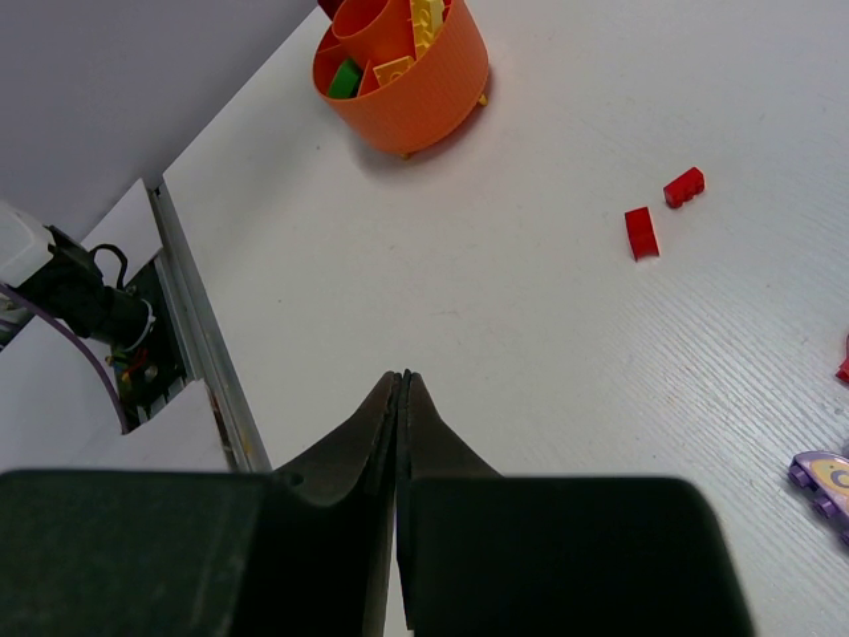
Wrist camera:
(1) If you widened the canvas to add room next to the tiny red lego located at (687, 185) on the side away from the yellow lego located at (393, 69), which edge would you extend, right or left?
Solution: right
(2) If a horizontal line sweeps down the photo from its top edge, which would it touch first, the yellow lego located at (393, 69) or the tiny red lego located at (687, 185)?
Solution: the yellow lego
(3) A vertical line starts at the photo's centre and slides sideways. To cross the tiny red lego located at (687, 185) before reaching a side edge, which way should it slide, right or left?
Solution: right
